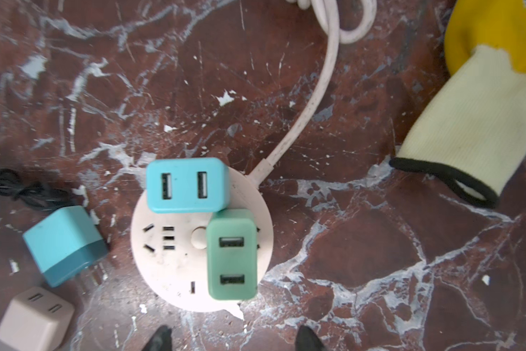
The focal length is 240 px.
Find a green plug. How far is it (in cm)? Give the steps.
Position in the image: (233, 254)
Edges: (206, 254), (257, 254)
Apparent size = 257 − 206 = 51 px
True size ≈ 2.6 cm
Depth = focal length × true size ÷ apparent size = 240 × 2.6 ÷ 51 = 12.2 cm
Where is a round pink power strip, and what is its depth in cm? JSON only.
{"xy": [180, 273], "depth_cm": 17.1}
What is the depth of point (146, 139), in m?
0.194
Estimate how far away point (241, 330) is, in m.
0.202
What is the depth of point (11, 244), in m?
0.208
